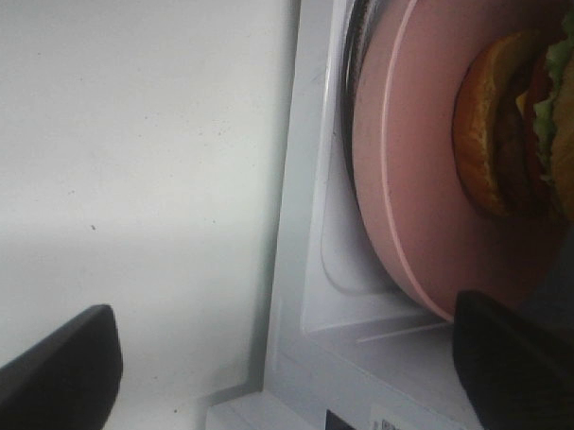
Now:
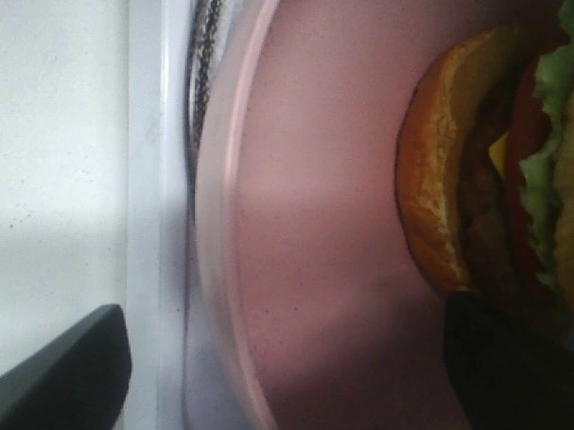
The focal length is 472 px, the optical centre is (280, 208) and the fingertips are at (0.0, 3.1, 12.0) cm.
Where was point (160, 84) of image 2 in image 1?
[328, 49]
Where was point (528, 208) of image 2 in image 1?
[536, 132]
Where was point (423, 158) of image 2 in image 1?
[474, 107]
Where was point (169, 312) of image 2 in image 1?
[321, 182]
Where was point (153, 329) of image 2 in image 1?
[310, 193]
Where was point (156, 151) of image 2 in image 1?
[320, 90]
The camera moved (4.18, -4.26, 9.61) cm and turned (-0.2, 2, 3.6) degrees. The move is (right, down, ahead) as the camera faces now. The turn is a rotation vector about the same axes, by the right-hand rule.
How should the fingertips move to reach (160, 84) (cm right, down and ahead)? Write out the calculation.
Match in image 1: (328, 49)
Lens distortion: small
Without the rotation = (328, 49) rotated by (0.2, -2, -3.6) degrees = (301, 45)
Parallax in x = 301 - 160 = 141 px
Pixels from centre = 301 - 280 = 21 px
Depth = (focal length · move right - pixels from centre · move ahead) / parallax = (472 · 4.18 - 21 · 9.61) / 141 = (1972.96 - 201.81) / 141 = 1771.15 / 141 = 12.6 cm
Right of the camera = (x - centre x) · depth / focal length = (160 - 280) · 12.6 / 472 = -3.2 cm
Down from the camera = (y - centre y) · depth / focal length = (84 - 208) · 12.6 / 472 = -3.3 cm
From the fingertips = (right, down, depth) - fingertips = (-3.2, -3.3, 12.6) - (0.0, 3.1, 12.0) = (-3.2, -6.4, 0.6) cm
Between the fingers? no
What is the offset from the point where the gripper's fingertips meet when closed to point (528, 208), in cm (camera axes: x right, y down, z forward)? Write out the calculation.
Match in image 1: (536, 132)
Lens distortion: small
Without the rotation = (536, 132) rotated by (0.2, -2, -3.6) degrees = (510, 117)
Parallax in y = 117 - 208 = -91 px
Pixels from centre = 117 - 208 = -91 px
Depth = (focal length · move down - pixels from centre · move ahead) / parallax = (472 · (-4.26) - (-91) · 9.61) / (-91) = (-2010.72 - (-874.51)) / (-91) = -1136.21 / (-91) = 12.5 cm
Right of the camera = (x - centre x) · depth / focal length = (528 - 280) · 12.5 / 472 = 6.6 cm
Down from the camera = (y - centre y) · depth / focal length = (208 - 208) · 12.5 / 472 = 0.0 cm
From the fingertips = (right, down, depth) - fingertips = (6.6, 0.0, 12.5) - (0.0, 3.1, 12.0) = (6.6, -3.1, 0.5) cm
Between the fingers? no
